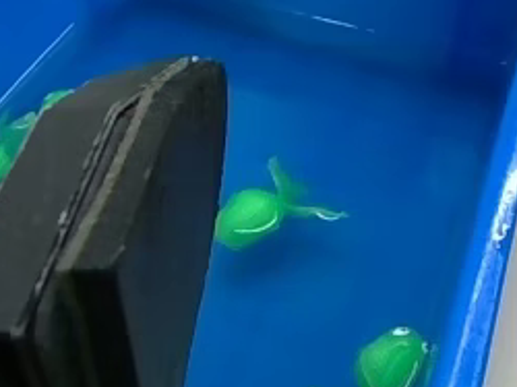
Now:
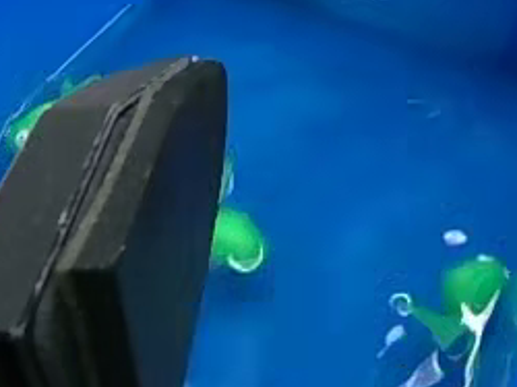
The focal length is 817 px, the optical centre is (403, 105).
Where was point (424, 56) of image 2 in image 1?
[365, 73]
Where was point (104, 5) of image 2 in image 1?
[36, 39]
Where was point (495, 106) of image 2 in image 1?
[435, 119]
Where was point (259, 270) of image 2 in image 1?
hidden
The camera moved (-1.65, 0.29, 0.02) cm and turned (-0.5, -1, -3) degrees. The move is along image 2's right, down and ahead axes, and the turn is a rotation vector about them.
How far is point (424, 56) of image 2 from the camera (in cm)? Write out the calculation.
Match in image 1: (365, 73)
Lens distortion: small
With the camera's turn undone = (365, 73) rotated by (0.5, 1, 3) degrees = (381, 64)
Disparity in x = 381 - 424 = -43 px
Pixels from centre = 381 - 403 = -22 px
Depth = (focal length * move right - pixels from centre * move ahead) / disparity = (817 * (-1.65) - (-22) * 0.02) / (-43) = (-1348.05 - (-0.44)) / (-43) = -1347.61 / (-43) = 31.3 cm
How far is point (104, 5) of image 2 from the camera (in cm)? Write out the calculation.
Match in image 1: (36, 39)
Lens distortion: small
With the camera's turn undone = (36, 39) rotated by (0.5, 1, 3) degrees = (57, 14)
Disparity in x = 57 - 104 = -47 px
Pixels from centre = 57 - 403 = -346 px
Depth = (focal length * move right - pixels from centre * move ahead) / disparity = (817 * (-1.65) - (-346) * 0.02) / (-47) = (-1348.05 - (-6.92)) / (-47) = -1341.13 / (-47) = 28.5 cm
